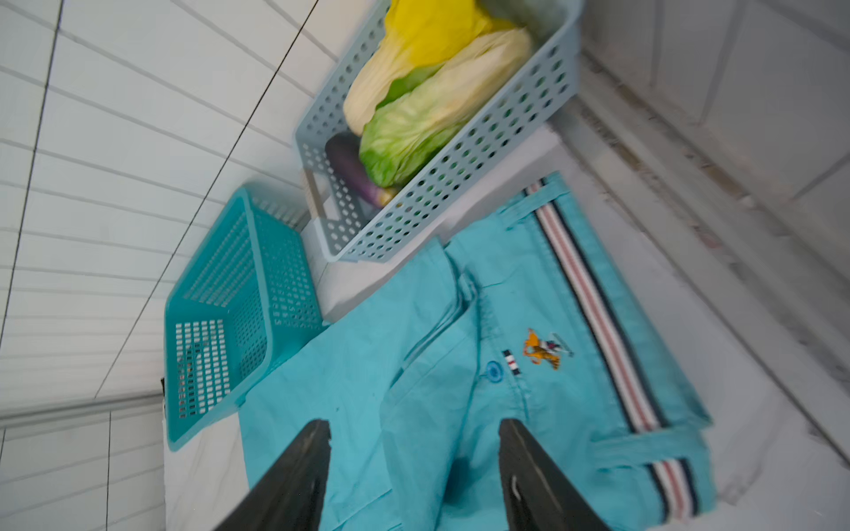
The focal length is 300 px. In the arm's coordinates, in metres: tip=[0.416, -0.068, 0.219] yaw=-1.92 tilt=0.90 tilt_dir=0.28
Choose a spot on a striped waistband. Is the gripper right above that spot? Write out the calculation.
Striped waistband: pixel (593, 313)
Spot straight below the gripper: (545, 381)
Error right in the picture ≈ 0.037 m
Error up in the picture ≈ 0.044 m
Picture right, in the arm's axes = (cos(yaw), sin(yaw)) = (cos(-1.92), sin(-1.92)) = (-0.342, -0.940)
Picture up, in the arm's axes = (-sin(yaw), cos(yaw)) = (0.940, -0.342)
Move = error right × picture right + error up × picture up = 0.037 × (-0.342, -0.940) + 0.044 × (0.940, -0.342) = (0.029, -0.050) m
Goal = tip + move = (0.416, -0.068) + (0.029, -0.050) = (0.445, -0.118) m
Length of the move = √(0.029² + (-0.050)²) = 0.058 m
Lined up (within 0.02 m)? 0.058 ≥ 0.02, so no
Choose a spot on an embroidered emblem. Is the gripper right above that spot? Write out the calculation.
Embroidered emblem: pixel (544, 348)
Spot straight below the gripper: (545, 381)
Error right in the picture ≈ 0.002 m
Error up in the picture ≈ 0.022 m
Picture right, in the arm's axes = (cos(yaw), sin(yaw)) = (cos(-1.92), sin(-1.92)) = (-0.342, -0.940)
Picture up, in the arm's axes = (-sin(yaw), cos(yaw)) = (0.940, -0.342)
Move = error right × picture right + error up × picture up = 0.002 × (-0.342, -0.940) + 0.022 × (0.940, -0.342) = (0.020, -0.009) m
Goal = tip + move = (0.416, -0.068) + (0.020, -0.009) = (0.436, -0.077) m
Length of the move = √(0.020² + (-0.009)²) = 0.022 m
Lined up (within 0.02 m)? 0.022 ≥ 0.02, so no
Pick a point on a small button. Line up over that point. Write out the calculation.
Small button: pixel (493, 370)
Spot straight below the gripper: (545, 381)
Error right in the picture ≈ -0.042 m
Error up in the picture ≈ 0.005 m
Picture right, in the arm's axes = (cos(yaw), sin(yaw)) = (cos(-1.92), sin(-1.92)) = (-0.342, -0.940)
Picture up, in the arm's axes = (-sin(yaw), cos(yaw)) = (0.940, -0.342)
Move = error right × picture right + error up × picture up = -0.042 × (-0.342, -0.940) + 0.005 × (0.940, -0.342) = (0.019, 0.038) m
Goal = tip + move = (0.416, -0.068) + (0.019, 0.038) = (0.435, -0.030) m
Length of the move = √(0.019² + 0.038²) = 0.042 m
Lined up before the move (within 0.02 m)? 0.042 ≥ 0.02, so no
